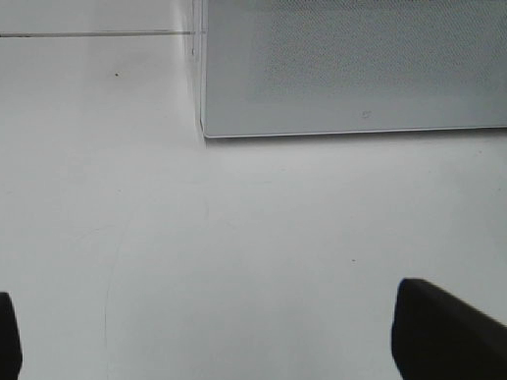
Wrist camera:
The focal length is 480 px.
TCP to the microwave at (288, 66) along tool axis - 39.9 cm
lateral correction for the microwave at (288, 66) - Right: 8.7 cm
